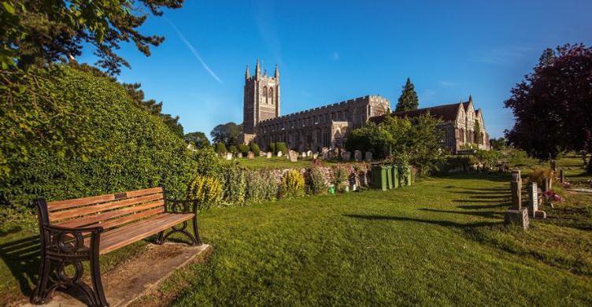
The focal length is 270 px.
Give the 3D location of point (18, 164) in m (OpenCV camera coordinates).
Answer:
(-4.73, 0.18, 4.67)

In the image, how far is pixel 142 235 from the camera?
3.44 meters

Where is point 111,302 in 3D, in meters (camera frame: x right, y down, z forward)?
(-1.94, 1.57, 2.87)

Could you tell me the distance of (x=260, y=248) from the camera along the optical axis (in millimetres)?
4539

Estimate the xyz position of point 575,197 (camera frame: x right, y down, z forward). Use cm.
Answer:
(868, 138, 849)

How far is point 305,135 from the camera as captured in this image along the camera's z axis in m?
60.8

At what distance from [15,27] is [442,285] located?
207 inches

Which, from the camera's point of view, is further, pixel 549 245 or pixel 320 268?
pixel 549 245

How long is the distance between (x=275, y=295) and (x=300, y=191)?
755 centimetres

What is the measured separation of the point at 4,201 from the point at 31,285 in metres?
3.13

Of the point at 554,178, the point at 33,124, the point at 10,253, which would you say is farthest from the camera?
the point at 554,178

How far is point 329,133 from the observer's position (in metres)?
53.6

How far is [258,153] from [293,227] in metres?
28.8

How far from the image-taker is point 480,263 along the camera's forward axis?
3924 mm

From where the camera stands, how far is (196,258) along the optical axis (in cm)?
415

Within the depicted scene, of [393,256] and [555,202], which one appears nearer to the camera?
[393,256]

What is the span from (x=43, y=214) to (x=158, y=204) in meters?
1.91

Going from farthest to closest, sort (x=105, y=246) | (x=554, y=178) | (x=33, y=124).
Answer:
1. (x=554, y=178)
2. (x=33, y=124)
3. (x=105, y=246)

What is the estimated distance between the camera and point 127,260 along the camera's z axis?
158 inches

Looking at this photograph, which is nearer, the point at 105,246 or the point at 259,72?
the point at 105,246

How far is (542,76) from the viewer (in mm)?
7984

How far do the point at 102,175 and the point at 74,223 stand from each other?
10.9 ft

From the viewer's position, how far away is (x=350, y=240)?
194 inches
